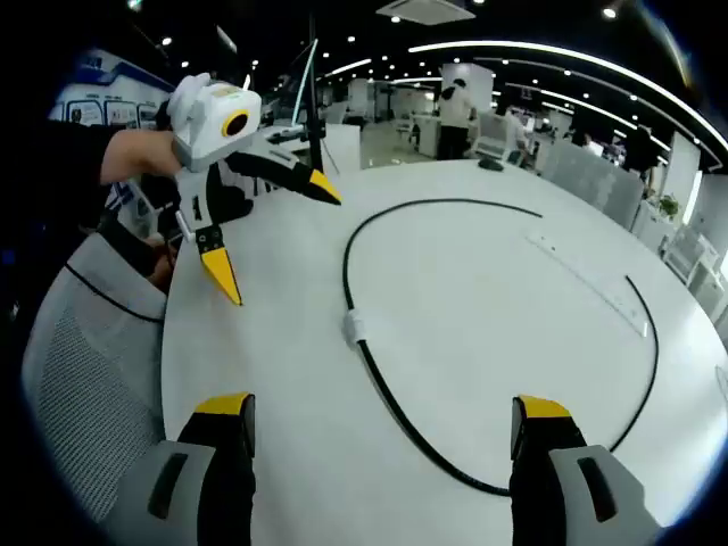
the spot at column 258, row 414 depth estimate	6 in
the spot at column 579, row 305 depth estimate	9 in
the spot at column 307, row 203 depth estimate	17 in
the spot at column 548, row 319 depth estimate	9 in
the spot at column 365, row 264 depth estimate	12 in
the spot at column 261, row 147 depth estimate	8 in
